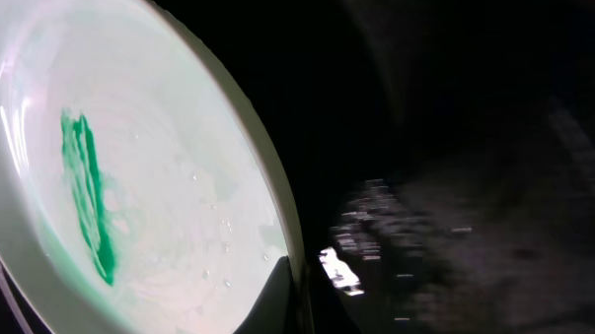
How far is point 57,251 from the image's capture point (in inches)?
6.96

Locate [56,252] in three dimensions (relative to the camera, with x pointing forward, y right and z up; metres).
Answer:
(0.177, -0.136, -0.048)

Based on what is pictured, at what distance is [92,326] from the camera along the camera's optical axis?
0.567ft

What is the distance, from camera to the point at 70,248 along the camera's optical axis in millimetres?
176

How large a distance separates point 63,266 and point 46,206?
0.04 metres

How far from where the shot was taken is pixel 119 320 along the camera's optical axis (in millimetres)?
171

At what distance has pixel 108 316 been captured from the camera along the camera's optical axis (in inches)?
6.80

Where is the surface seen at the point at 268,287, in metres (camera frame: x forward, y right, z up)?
(0.073, -0.007, -0.028)

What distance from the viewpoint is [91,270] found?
17.5 cm

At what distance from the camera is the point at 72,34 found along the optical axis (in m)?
0.13

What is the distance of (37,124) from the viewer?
0.499ft

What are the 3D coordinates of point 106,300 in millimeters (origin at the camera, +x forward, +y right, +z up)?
(174, -106, -73)

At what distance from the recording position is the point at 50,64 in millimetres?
138
